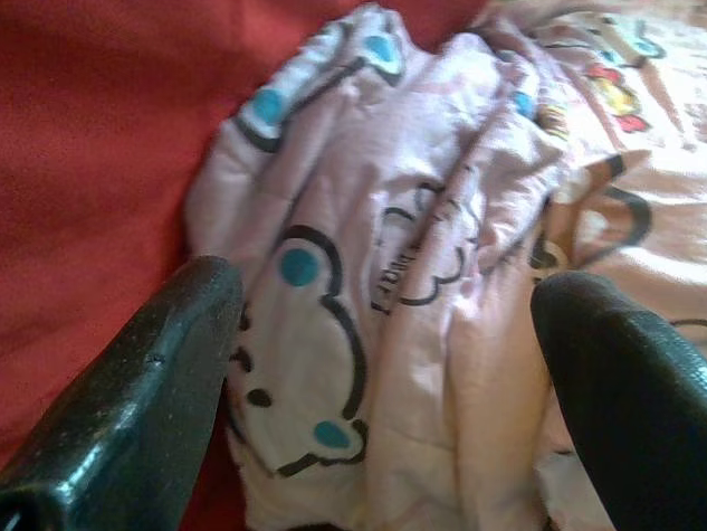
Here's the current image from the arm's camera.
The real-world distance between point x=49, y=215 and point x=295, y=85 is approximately 18.6 cm.
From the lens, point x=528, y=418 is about 26.2 cm away.
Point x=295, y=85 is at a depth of 31.3 cm.
